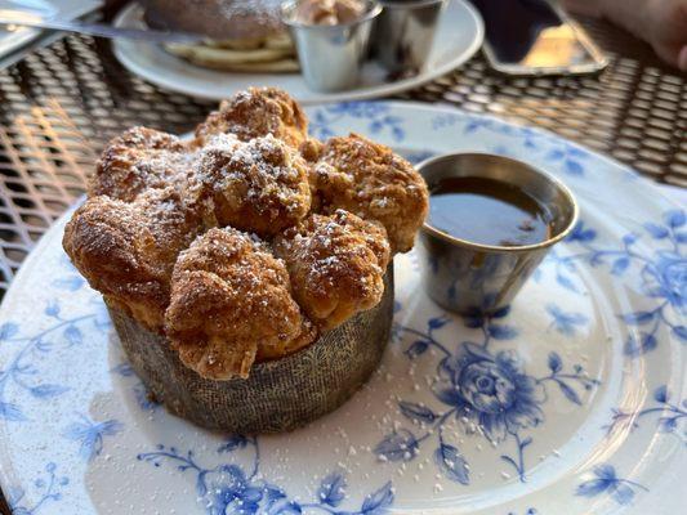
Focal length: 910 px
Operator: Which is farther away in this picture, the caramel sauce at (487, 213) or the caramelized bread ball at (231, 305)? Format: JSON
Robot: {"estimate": "caramel sauce"}
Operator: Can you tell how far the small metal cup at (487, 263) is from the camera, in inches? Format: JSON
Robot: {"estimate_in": 13.5}
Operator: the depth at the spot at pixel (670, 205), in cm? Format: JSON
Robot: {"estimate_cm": 38.5}
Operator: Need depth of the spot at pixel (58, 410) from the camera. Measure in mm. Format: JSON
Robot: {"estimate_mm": 320}
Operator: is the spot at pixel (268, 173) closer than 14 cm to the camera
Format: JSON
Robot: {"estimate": false}
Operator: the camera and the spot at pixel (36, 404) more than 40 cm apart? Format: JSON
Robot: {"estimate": false}
